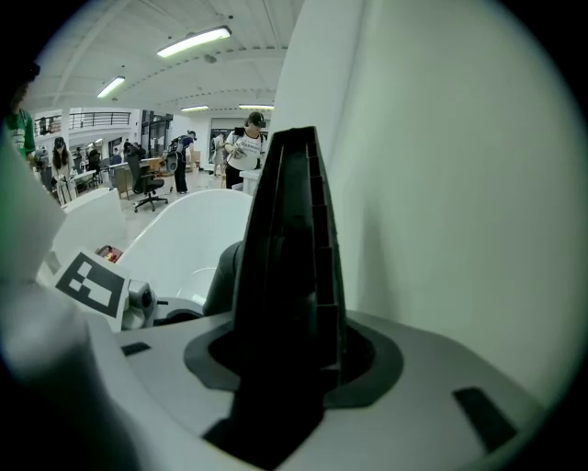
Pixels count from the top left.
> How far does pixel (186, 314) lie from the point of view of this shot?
The depth is 12.8 cm.
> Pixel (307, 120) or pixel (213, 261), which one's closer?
Pixel (307, 120), by the look of it.
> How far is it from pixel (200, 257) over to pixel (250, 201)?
Around 55.5 cm, point to point.
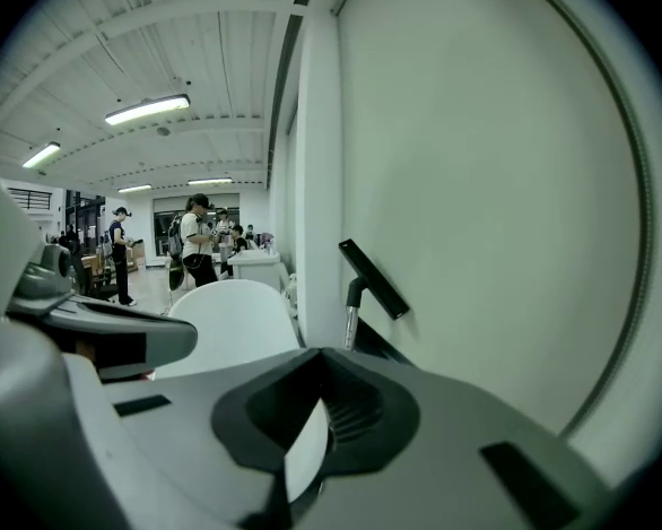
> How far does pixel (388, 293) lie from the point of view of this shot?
The depth is 40.8 cm.
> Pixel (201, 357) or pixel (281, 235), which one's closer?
Pixel (201, 357), by the look of it.
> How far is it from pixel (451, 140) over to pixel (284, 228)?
Around 230.3 cm, point to point.
